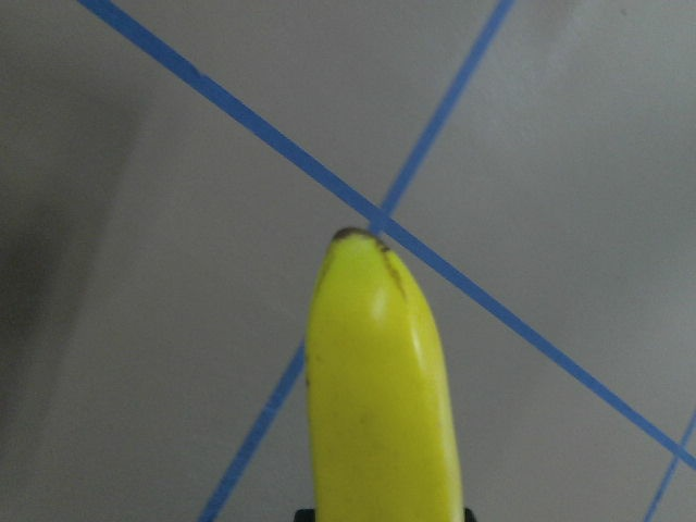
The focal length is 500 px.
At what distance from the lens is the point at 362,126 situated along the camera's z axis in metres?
0.299

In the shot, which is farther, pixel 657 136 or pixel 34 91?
pixel 657 136

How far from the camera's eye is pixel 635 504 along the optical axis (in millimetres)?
407

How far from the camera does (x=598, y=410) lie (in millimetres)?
385

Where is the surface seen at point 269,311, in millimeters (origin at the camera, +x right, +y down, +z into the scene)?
(-45, 28, 288)

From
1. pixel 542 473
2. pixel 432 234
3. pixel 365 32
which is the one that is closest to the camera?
pixel 365 32

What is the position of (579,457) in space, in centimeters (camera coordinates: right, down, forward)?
(17.5, 14.7, 38.1)

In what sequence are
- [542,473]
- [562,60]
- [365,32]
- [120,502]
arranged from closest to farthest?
[120,502], [365,32], [562,60], [542,473]

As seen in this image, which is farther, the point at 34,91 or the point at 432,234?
the point at 432,234

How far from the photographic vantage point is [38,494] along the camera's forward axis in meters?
0.253

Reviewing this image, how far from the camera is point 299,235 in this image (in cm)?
29.1

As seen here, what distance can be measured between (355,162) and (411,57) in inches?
2.94

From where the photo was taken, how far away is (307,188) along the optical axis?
0.953 feet

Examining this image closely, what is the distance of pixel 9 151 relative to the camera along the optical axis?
23.7cm

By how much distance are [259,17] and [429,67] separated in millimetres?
106

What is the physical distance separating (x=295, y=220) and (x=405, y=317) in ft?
0.584

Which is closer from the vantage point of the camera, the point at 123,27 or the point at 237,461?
the point at 123,27

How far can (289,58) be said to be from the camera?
281 mm

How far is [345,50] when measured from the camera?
0.292 m

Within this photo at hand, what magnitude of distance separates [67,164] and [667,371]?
450 millimetres

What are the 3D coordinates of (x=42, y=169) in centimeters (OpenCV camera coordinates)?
(-14.7, -4.5, 24.3)

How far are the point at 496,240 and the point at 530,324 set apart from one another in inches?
2.63

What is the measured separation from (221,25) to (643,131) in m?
0.312
